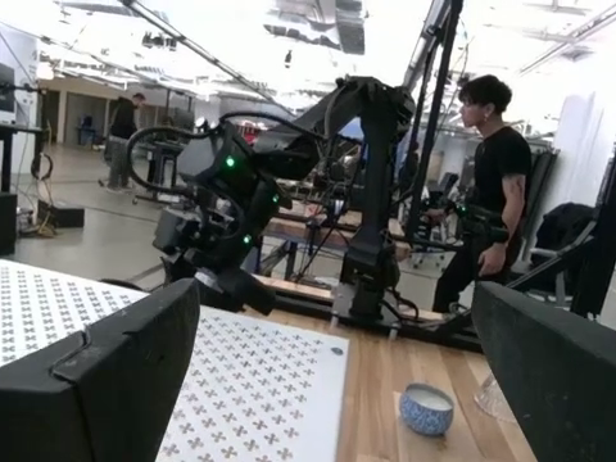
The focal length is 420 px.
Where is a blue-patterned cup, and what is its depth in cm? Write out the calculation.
Location: (426, 404)
Endpoints: (401, 401), (452, 419)
Apparent span = √((452 - 401)² + (419 - 401)²) = 54 px
True span ≈ 5.9 cm
Depth = focal length × true span / apparent span = 420 × 5.9 / 54 = 45.9 cm
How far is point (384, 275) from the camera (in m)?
0.754
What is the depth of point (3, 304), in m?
0.287
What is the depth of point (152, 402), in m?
0.082
